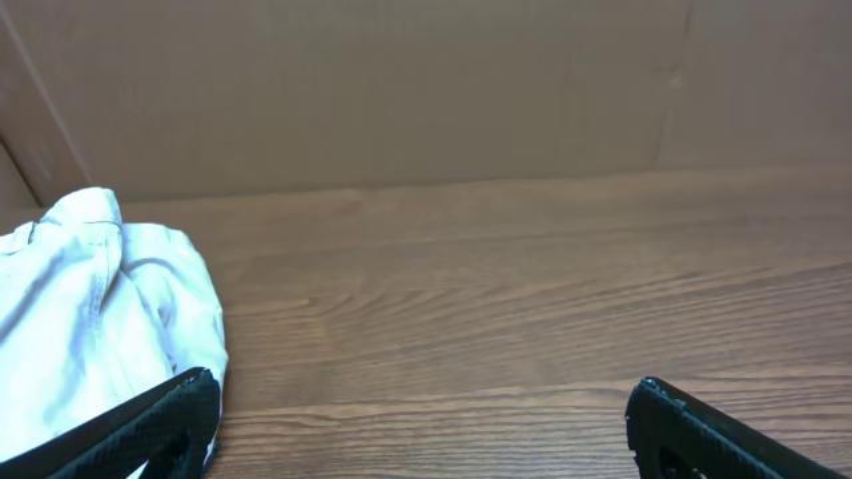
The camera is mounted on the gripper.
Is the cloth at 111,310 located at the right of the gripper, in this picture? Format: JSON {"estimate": false}
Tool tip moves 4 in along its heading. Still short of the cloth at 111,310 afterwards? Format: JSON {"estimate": true}
